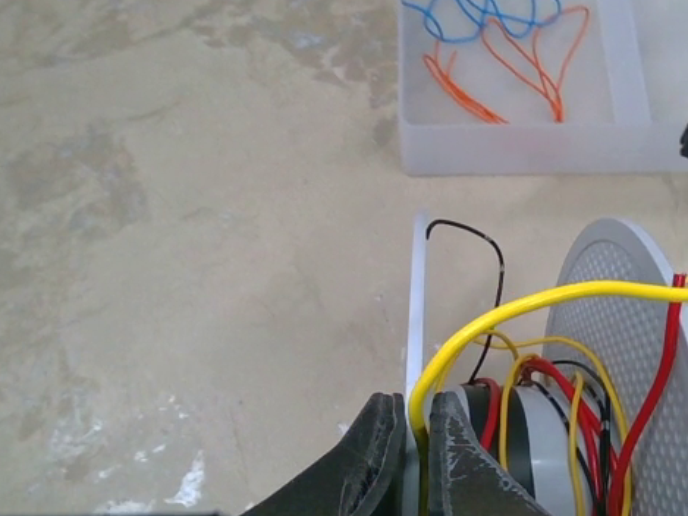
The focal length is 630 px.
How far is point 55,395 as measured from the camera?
14.89 inches

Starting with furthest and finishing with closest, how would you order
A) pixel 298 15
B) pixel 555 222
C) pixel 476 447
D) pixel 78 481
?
pixel 298 15 → pixel 555 222 → pixel 78 481 → pixel 476 447

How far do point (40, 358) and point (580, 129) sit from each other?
33.3 cm

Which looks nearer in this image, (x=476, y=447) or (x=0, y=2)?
(x=476, y=447)

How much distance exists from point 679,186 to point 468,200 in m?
0.140

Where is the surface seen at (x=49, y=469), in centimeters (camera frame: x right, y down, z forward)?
(-15.6, 11.5, 36.3)

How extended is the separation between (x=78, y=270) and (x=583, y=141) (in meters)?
0.308

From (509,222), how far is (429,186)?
0.056 m

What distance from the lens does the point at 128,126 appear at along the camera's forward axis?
0.439m

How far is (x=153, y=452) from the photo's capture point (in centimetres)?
36.0

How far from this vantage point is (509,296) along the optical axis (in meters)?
0.370

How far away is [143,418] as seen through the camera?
367mm

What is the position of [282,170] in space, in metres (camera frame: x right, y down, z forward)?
(-0.036, -0.055, 0.416)

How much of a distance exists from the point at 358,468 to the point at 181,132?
0.372 metres

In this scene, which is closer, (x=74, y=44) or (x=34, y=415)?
(x=34, y=415)

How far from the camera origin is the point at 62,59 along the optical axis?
0.463m

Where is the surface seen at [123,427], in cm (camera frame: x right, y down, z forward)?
(-11.9, 9.4, 36.7)

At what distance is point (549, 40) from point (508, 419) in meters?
0.333

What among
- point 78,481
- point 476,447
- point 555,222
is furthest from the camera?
point 555,222

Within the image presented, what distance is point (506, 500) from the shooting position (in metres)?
0.079

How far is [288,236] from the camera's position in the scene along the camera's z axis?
1.310ft

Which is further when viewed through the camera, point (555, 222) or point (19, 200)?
point (19, 200)

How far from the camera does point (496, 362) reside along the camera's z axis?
335 millimetres
